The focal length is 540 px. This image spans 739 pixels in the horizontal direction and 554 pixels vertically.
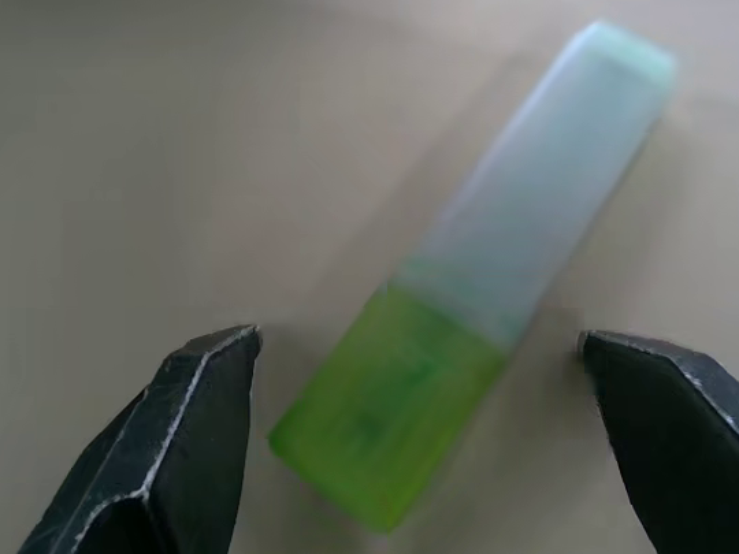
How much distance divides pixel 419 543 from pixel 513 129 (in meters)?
0.08

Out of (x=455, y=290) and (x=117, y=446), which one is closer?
(x=117, y=446)

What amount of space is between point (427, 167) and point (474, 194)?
0.057ft

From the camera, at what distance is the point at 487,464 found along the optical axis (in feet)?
0.32

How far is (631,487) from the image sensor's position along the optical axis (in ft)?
0.27

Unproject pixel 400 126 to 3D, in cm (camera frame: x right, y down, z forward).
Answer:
(0.7, -3.3, 12.0)

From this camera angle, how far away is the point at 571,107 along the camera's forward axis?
10.7 centimetres

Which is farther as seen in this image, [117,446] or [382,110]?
[382,110]

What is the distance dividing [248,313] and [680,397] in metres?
0.08

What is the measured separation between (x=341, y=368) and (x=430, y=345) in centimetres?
1.6

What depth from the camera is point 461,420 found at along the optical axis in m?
0.09

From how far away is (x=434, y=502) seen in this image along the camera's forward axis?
9.6 centimetres

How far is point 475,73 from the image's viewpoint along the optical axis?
0.12m

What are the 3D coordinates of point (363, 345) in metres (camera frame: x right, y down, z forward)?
(-0.001, 0.012, 0.094)

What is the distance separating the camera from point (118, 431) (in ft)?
0.21

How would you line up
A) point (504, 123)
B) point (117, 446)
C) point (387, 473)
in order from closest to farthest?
point (117, 446) < point (387, 473) < point (504, 123)

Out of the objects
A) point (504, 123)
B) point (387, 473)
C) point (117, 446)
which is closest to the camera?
point (117, 446)

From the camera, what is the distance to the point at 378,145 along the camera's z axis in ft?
0.39

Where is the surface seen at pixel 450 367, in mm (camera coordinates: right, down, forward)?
(14, 15, 92)

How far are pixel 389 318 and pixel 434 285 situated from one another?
10mm

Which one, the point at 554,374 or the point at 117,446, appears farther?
the point at 554,374

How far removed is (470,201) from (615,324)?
38mm

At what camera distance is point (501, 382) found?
103mm
